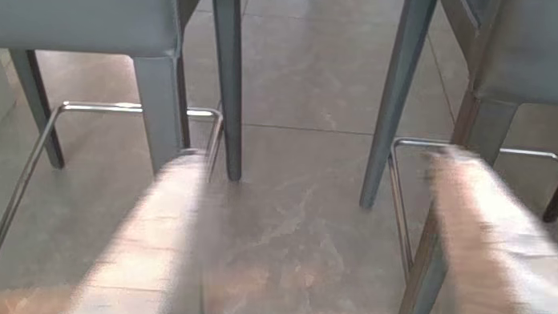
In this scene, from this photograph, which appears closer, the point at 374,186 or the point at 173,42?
the point at 173,42

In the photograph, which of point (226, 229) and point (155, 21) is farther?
point (226, 229)

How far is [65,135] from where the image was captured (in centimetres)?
119.1

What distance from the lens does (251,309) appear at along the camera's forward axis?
0.868 metres

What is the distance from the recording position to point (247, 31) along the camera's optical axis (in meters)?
1.618

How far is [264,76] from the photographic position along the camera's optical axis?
143.4 centimetres

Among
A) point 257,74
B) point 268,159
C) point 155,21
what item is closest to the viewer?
point 155,21

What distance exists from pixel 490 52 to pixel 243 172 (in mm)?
759

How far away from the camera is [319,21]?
1.688 m

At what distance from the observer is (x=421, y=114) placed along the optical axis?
1.333 meters

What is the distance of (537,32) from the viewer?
0.408 meters

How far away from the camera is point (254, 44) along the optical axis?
1.560m

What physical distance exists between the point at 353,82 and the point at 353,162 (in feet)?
1.100

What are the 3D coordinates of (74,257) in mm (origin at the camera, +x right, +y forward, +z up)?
(-371, 929, -183)

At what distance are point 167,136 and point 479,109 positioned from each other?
0.297m

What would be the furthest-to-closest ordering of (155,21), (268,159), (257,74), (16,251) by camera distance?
(257,74) → (268,159) → (16,251) → (155,21)

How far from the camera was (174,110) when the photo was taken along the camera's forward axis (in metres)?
0.507

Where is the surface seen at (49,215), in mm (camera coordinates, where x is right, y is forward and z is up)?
(-448, 1003, -114)

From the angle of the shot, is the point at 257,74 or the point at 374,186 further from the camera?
the point at 257,74

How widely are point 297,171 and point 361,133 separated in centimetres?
21.2

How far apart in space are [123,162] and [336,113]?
529 millimetres

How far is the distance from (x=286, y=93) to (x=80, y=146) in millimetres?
530

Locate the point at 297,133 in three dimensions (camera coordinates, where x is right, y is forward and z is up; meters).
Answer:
(0.046, 1.248, 0.055)
